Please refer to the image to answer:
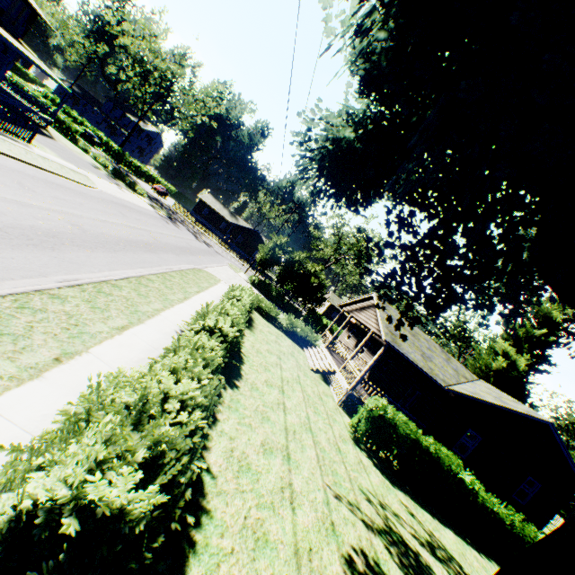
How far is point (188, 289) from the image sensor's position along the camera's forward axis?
14867 millimetres

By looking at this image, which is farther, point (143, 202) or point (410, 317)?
point (143, 202)

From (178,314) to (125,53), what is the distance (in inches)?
3869

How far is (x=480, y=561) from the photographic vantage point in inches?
440

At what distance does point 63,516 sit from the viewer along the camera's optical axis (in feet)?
8.74

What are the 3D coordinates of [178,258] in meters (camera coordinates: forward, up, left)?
(19.98, 2.03, 7.59)

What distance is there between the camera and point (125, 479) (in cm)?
288

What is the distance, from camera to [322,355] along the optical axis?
69.4 feet

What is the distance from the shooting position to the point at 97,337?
22.1 ft

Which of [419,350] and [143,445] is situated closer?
[143,445]

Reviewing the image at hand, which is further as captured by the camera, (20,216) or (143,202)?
(143,202)

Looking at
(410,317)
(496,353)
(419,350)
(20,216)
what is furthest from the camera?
(496,353)

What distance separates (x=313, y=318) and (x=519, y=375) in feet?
71.6

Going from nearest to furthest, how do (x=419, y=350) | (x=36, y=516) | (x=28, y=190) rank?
(x=36, y=516), (x=28, y=190), (x=419, y=350)

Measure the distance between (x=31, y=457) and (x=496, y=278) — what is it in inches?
250

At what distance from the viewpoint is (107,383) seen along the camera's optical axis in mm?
4336

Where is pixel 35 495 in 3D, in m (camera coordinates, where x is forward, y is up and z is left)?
(2.73, -1.98, 2.40)

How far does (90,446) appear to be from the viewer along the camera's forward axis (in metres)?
3.28

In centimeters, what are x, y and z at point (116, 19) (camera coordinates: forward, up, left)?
(7819, 7293, 4655)

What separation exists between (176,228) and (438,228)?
2927 cm

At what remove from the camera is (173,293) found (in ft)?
42.3

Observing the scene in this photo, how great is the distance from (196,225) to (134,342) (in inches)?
1845

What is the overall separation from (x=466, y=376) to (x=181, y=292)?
19.5 metres
